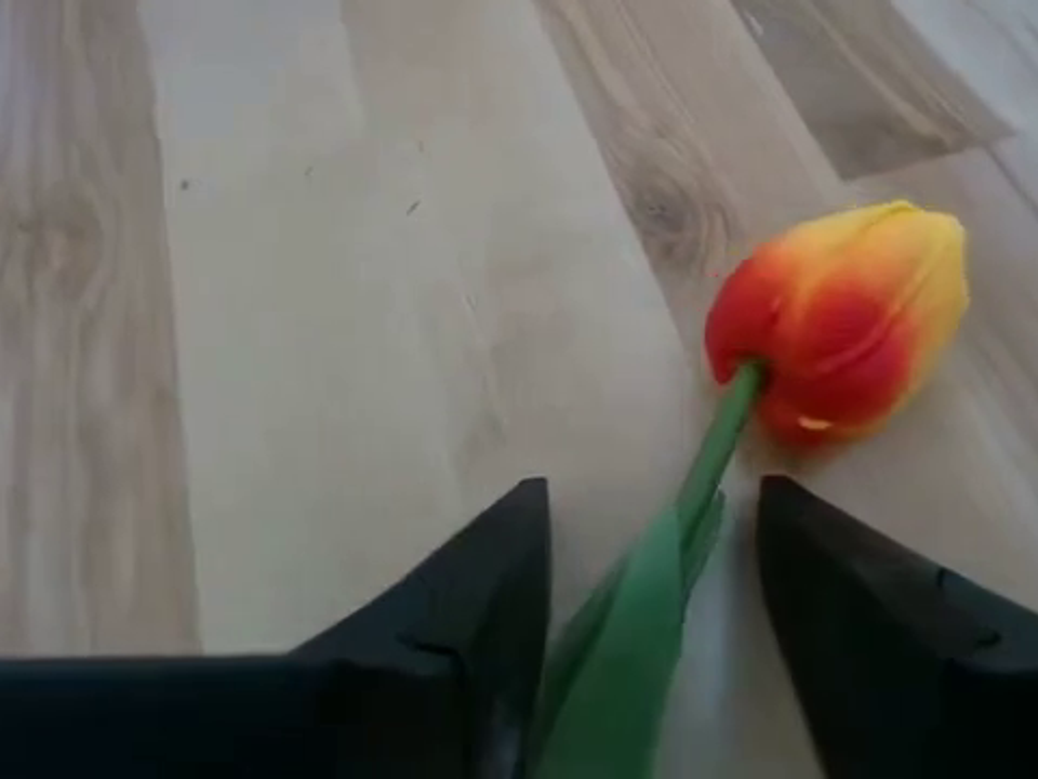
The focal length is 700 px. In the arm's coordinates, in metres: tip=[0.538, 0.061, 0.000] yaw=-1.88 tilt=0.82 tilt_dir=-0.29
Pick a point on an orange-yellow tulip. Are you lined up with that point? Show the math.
Orange-yellow tulip: at (853, 314)
Going straight down, the gripper lands at: (658, 509)
Error right in the picture: about 0.025 m
Error up in the picture: about 0.018 m
Picture right, in the arm's axes = (cos(yaw), sin(yaw)) = (cos(-1.88), sin(-1.88)) = (-0.304, -0.953)
Picture up, in the arm's axes = (-sin(yaw), cos(yaw)) = (0.953, -0.304)
Move = error right * picture right + error up * picture up = 0.025 * (-0.304, -0.953) + 0.018 * (0.953, -0.304) = (0.010, -0.029) m
New position = tip + move = (0.538, 0.061) + (0.010, -0.029) = (0.548, 0.032) m
Length of the move = sqrt(0.010^2 + (-0.029)^2) = 0.031 m
Lined up (within 0.02 m)? 0.031 >= 0.02, so no
